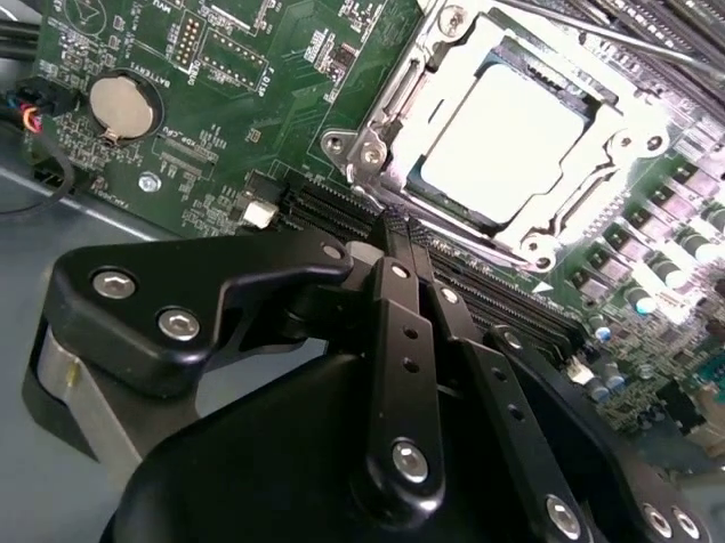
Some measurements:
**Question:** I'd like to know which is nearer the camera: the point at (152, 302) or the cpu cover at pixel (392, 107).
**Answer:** The point at (152, 302).

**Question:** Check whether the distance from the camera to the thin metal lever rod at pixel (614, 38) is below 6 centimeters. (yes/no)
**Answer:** No.

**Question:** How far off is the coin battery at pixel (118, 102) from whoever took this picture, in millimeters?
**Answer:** 144 millimeters.

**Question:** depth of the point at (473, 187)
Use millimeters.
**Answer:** 155 millimeters.

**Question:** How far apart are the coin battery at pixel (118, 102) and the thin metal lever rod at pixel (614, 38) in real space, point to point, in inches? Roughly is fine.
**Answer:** 6 inches.

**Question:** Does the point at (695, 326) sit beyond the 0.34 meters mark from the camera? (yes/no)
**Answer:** No.

